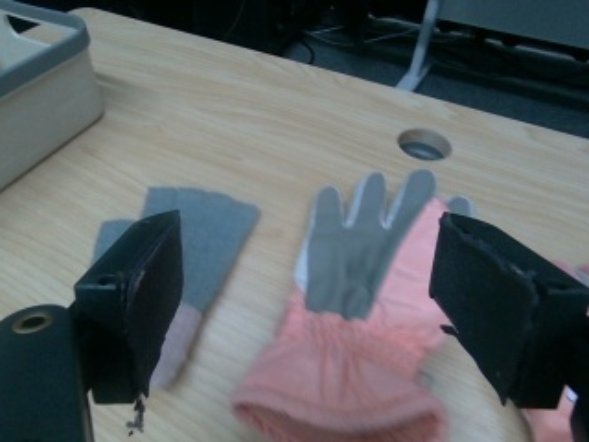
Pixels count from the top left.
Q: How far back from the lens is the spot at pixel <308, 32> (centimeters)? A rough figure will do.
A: Approx. 186 centimeters
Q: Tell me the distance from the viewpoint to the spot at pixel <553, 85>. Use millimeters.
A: Approx. 1638 millimeters
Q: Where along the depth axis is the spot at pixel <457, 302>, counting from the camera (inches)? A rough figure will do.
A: Approx. 4 inches
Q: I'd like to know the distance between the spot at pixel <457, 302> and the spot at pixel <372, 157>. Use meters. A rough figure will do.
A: Approx. 0.30 meters
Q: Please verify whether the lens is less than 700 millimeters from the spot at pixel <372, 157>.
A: Yes
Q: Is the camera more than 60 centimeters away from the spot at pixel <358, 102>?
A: No
